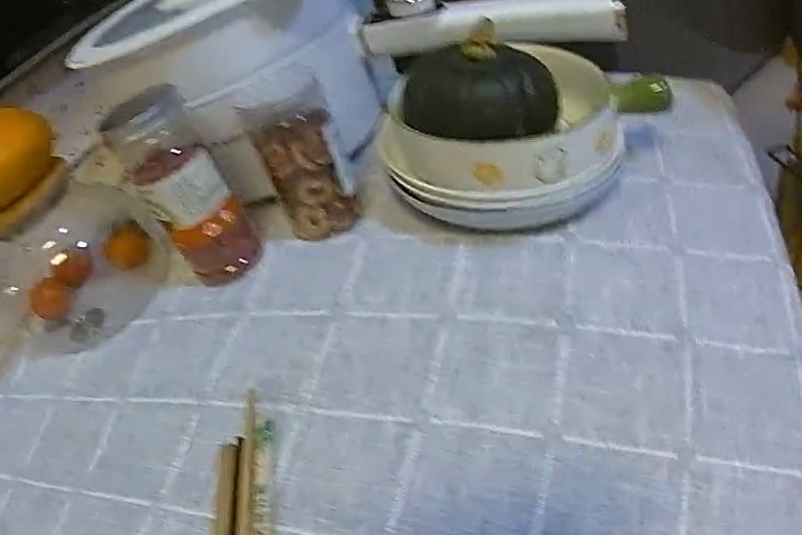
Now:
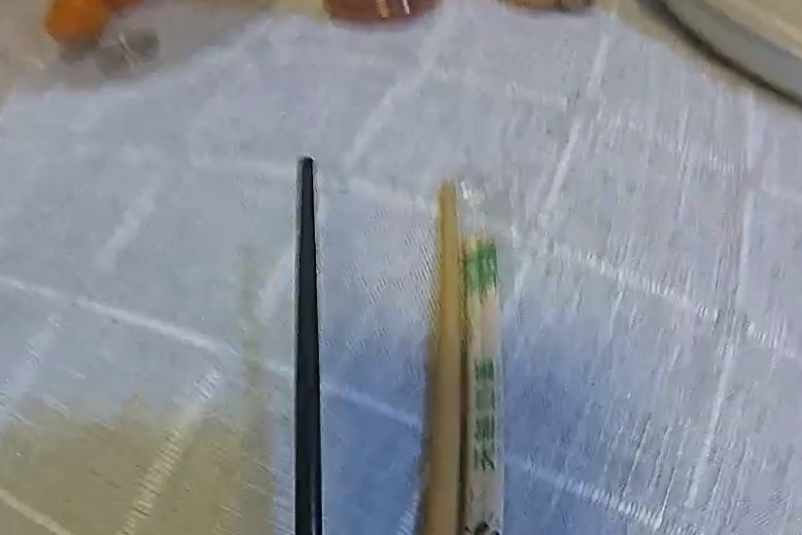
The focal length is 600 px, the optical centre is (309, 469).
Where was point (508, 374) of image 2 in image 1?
[284, 488]
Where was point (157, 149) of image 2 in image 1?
[112, 395]
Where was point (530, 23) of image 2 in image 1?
[317, 250]
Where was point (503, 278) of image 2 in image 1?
[279, 437]
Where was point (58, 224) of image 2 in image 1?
[64, 448]
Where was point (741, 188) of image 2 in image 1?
[437, 327]
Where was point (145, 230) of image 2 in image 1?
[110, 446]
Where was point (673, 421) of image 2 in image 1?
[378, 488]
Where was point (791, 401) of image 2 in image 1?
[462, 453]
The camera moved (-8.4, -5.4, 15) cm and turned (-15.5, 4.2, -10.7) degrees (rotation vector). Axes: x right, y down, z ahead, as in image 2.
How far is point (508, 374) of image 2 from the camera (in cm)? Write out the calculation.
Same point in image 1: (284, 488)
Lens distortion: too large to triangulate
Depth ≈ 16.0 cm
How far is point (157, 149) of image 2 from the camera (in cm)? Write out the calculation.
Same point in image 1: (112, 395)
Lens distortion: too large to triangulate
Depth ≈ 21.6 cm
